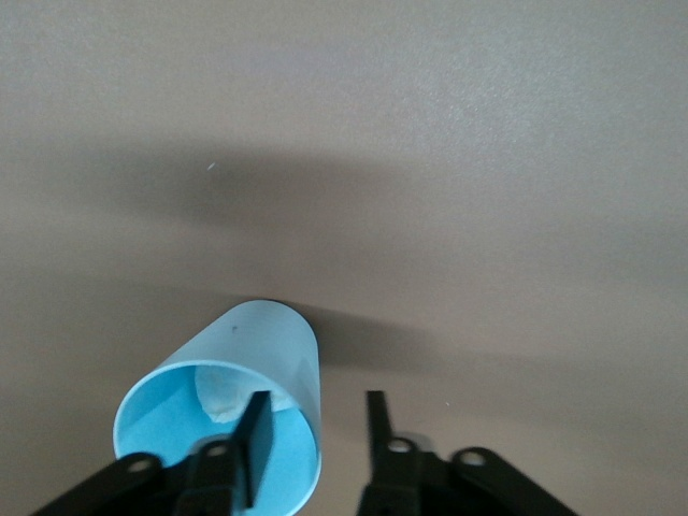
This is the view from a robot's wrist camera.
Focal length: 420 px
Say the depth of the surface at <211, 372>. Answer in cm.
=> Approximately 21.3 centimeters.
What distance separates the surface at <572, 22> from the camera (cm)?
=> 17.9 centimeters, roughly.
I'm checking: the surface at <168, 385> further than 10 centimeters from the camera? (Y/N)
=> Y
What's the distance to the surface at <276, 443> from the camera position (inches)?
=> 7.6 inches, roughly.
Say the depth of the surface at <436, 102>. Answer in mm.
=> It's roughly 191 millimeters from the lens.
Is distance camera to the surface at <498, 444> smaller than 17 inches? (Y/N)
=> Y
